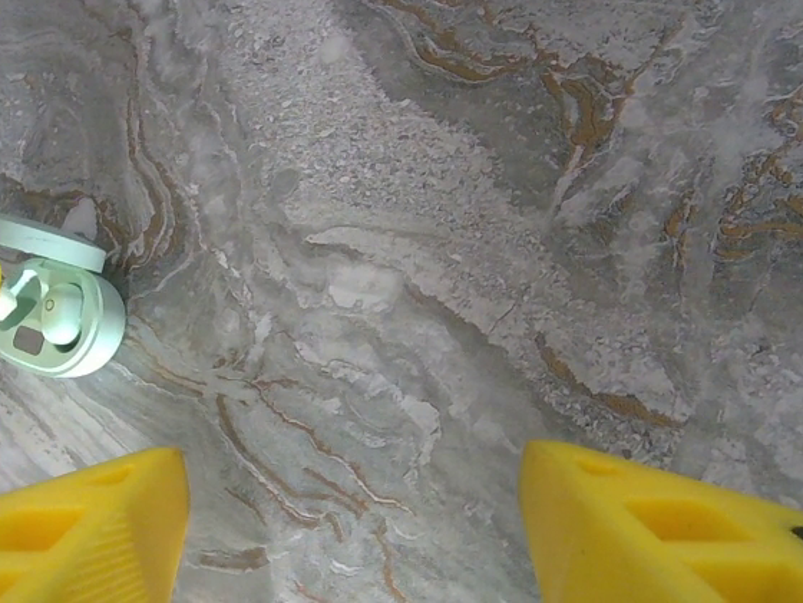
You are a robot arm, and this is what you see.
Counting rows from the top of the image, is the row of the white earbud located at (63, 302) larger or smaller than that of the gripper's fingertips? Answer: smaller
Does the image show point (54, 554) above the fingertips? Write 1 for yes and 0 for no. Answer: 0
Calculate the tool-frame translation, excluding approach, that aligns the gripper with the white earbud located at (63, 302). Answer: 10.0cm left, then 2.5cm down
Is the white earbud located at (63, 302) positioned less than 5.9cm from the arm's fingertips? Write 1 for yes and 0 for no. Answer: 0
